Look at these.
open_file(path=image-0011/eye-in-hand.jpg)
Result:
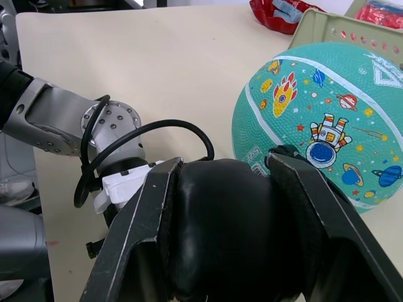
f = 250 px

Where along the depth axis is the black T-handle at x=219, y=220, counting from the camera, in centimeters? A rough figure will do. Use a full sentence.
The camera depth at the black T-handle at x=219, y=220 is 7 centimeters.

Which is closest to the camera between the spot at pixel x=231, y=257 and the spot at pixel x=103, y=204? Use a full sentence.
Looking at the spot at pixel x=231, y=257 and the spot at pixel x=103, y=204, the camera sits closer to the spot at pixel x=231, y=257.

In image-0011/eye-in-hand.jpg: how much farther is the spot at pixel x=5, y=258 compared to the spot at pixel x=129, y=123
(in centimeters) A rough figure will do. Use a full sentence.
Relative to the camera, the spot at pixel x=5, y=258 is deeper than the spot at pixel x=129, y=123 by 11 centimeters.

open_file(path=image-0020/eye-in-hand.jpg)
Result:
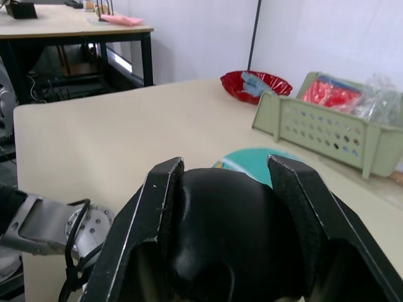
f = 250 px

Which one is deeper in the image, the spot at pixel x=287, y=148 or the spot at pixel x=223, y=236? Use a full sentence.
Depth comparison of the spot at pixel x=223, y=236 and the spot at pixel x=287, y=148: the farther is the spot at pixel x=287, y=148.

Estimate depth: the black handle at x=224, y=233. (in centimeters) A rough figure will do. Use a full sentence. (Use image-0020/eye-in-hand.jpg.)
The camera depth at the black handle at x=224, y=233 is 6 centimeters.

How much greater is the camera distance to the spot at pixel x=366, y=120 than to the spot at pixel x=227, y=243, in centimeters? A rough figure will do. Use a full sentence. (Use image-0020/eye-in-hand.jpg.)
Subtracting the depth of the spot at pixel x=227, y=243 from that of the spot at pixel x=366, y=120 gives 40 centimeters.

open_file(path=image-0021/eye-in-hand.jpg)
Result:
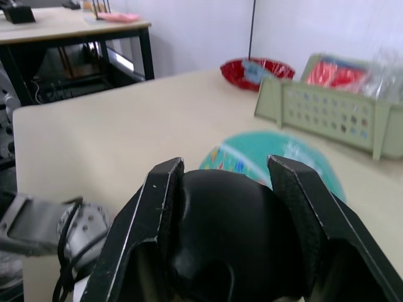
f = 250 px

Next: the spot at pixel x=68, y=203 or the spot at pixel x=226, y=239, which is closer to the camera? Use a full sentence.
Weighing the spot at pixel x=68, y=203 against the spot at pixel x=226, y=239 for camera distance, the nearer is the spot at pixel x=226, y=239.

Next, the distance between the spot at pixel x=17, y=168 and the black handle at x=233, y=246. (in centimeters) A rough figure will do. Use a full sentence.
The distance of the spot at pixel x=17, y=168 from the black handle at x=233, y=246 is about 57 centimeters.

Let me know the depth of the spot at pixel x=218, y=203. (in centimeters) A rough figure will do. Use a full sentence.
In this image, the depth of the spot at pixel x=218, y=203 is roughly 7 centimeters.

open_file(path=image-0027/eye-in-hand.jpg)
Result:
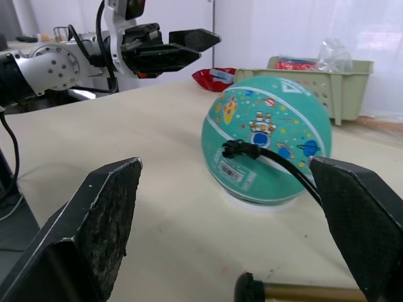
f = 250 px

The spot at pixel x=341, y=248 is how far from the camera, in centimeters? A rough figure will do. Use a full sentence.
Judging by eye, the spot at pixel x=341, y=248 is 8 centimeters from the camera.

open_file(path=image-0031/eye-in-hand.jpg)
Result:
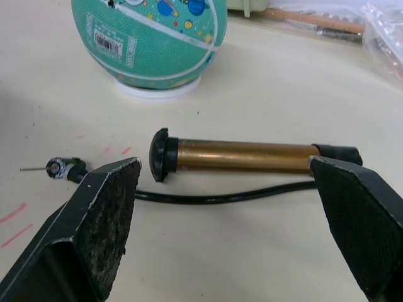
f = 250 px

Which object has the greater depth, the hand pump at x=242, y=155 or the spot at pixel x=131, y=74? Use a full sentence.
Of the hand pump at x=242, y=155 and the spot at pixel x=131, y=74, the more remote from the camera is the spot at pixel x=131, y=74.

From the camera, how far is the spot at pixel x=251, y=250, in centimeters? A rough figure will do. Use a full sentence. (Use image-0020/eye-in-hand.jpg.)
Relative to the camera, the spot at pixel x=251, y=250 sits at a depth of 6 centimeters.

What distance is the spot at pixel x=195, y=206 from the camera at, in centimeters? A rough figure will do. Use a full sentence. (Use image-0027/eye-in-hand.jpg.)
The photo places the spot at pixel x=195, y=206 at a depth of 35 centimeters.

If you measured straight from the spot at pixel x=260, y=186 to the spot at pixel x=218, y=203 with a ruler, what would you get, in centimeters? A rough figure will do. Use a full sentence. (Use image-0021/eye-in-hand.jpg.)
In the real scene, the spot at pixel x=260, y=186 and the spot at pixel x=218, y=203 are separated by 2 centimeters, point to point.

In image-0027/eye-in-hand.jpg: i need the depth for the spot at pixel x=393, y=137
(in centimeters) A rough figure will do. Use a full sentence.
The spot at pixel x=393, y=137 appears at a camera distance of 52 centimeters.

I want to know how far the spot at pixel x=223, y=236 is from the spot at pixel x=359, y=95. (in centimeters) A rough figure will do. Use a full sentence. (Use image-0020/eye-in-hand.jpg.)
In the real scene, the spot at pixel x=223, y=236 and the spot at pixel x=359, y=95 are separated by 64 centimeters, point to point.

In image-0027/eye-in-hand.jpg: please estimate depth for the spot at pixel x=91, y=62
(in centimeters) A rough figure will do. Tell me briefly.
The spot at pixel x=91, y=62 sits 32 centimeters from the camera.

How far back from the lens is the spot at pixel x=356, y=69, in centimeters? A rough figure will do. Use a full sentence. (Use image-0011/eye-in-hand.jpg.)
The spot at pixel x=356, y=69 has a depth from the camera of 19 centimeters.

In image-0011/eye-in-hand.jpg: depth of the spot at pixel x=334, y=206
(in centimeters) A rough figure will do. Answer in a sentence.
The distance from the camera to the spot at pixel x=334, y=206 comes out to 6 centimeters.

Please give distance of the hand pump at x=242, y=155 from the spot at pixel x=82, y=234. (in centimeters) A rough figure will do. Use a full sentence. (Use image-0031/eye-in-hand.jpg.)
The distance from the hand pump at x=242, y=155 to the spot at pixel x=82, y=234 is 18 centimeters.

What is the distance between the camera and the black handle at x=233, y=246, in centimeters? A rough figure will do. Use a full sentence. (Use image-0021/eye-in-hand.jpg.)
The camera depth at the black handle at x=233, y=246 is 6 centimeters.

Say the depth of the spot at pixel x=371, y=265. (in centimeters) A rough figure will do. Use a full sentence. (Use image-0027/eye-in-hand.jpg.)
Looking through the camera, the spot at pixel x=371, y=265 is about 7 centimeters away.

